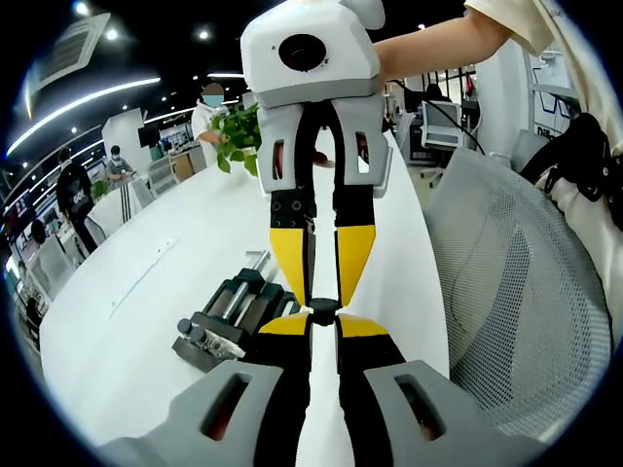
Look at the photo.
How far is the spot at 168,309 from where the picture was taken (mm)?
257 mm
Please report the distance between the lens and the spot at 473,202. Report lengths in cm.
25.6 cm
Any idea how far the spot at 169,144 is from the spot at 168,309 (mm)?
5757 mm
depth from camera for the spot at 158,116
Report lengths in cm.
352.2 cm
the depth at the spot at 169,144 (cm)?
404.3 cm
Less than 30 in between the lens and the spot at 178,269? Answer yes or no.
Yes
